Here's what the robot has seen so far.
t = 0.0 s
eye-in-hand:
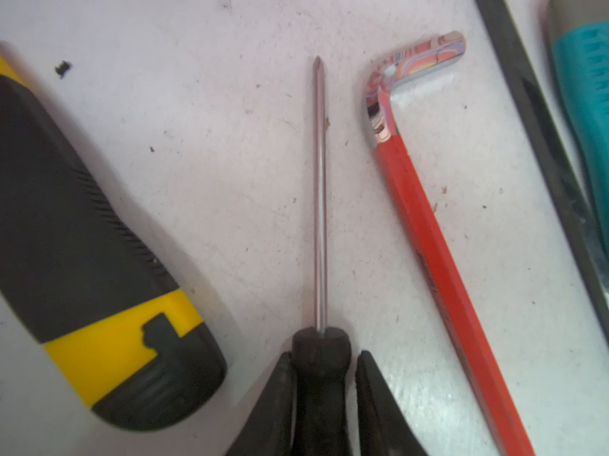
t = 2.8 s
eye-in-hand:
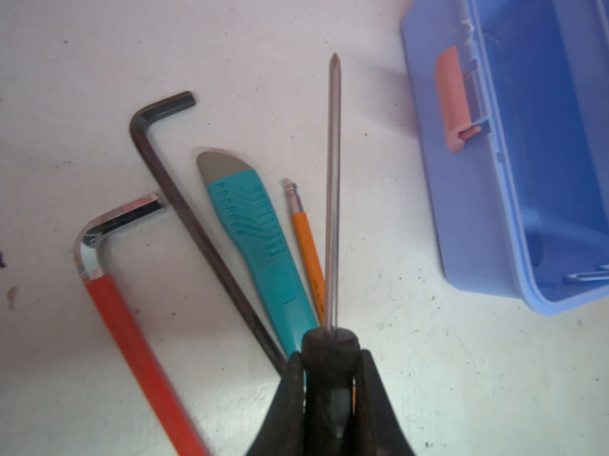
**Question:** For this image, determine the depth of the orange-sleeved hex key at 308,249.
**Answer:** 18 cm

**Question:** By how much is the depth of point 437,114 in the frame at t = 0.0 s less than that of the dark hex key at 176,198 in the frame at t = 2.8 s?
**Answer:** 6 cm

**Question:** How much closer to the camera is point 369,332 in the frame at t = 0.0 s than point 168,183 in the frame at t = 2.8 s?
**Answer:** 6 cm

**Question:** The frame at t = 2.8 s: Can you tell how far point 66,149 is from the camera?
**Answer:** 16 cm

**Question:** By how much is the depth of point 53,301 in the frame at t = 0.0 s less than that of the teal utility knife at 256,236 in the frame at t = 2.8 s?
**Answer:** 8 cm

